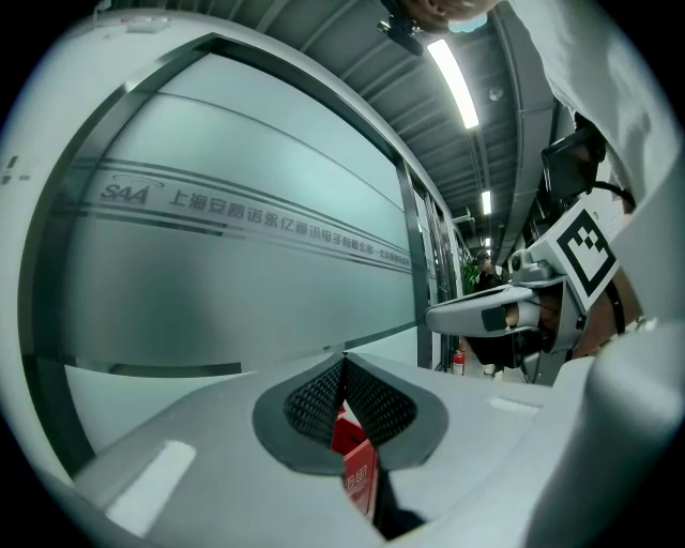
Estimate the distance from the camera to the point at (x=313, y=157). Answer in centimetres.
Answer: 75.4
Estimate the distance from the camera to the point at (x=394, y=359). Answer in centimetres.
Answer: 98.6
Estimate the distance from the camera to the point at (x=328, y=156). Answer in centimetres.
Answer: 83.5
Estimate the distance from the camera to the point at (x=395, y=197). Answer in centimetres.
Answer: 138.7
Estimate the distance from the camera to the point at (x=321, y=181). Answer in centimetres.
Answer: 77.2
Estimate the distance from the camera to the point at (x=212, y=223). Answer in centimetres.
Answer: 42.0
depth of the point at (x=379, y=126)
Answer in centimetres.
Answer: 141.0
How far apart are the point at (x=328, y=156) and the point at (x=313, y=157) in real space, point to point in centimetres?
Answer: 12.9
